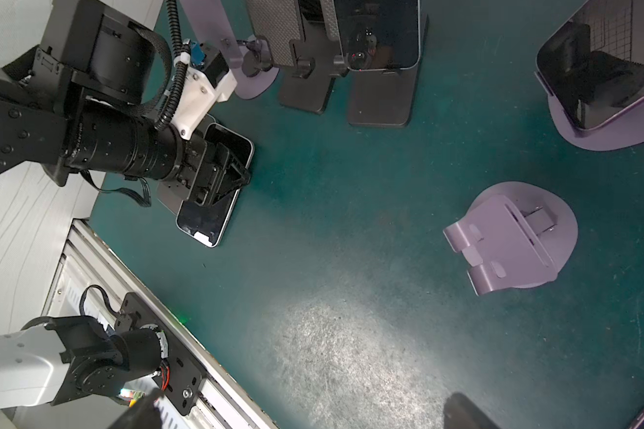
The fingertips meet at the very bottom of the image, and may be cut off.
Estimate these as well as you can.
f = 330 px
- fingertips to the empty lilac stand @ 516,238, forward component along the gripper's axis only? Round it. Use a full sentence.
- The forward offset of the empty lilac stand @ 516,238 from the gripper's fingertips along the gripper's axis is 0.12 m.
- Looking through the gripper camera, what's the vertical distance between the gripper's aim line and the tall lilac stand @ 212,29? Round it. Use a full sentence.
- Aligning the fingers with the tall lilac stand @ 212,29, as seen in the wrist camera, takes a vertical move of 0.11 m up.
- Tell me the distance from the viewpoint to the tall lilac stand @ 212,29. Round it. Use a full sentence.
- The tall lilac stand @ 212,29 sits 0.38 m from the camera.
- What's the sideways correction so the jaws line up with the tall lilac stand @ 212,29? Round it. Use a full sentence.
- The left/right displacement of the tall lilac stand @ 212,29 relative to the tool tip is 0.10 m to the left.
- How far to the left or right of where the gripper is pointing is the empty lilac stand @ 516,238? Round it. Use a full sentence.
- The sideways correction needed to align the end effector with the empty lilac stand @ 516,238 is 0.14 m to the right.
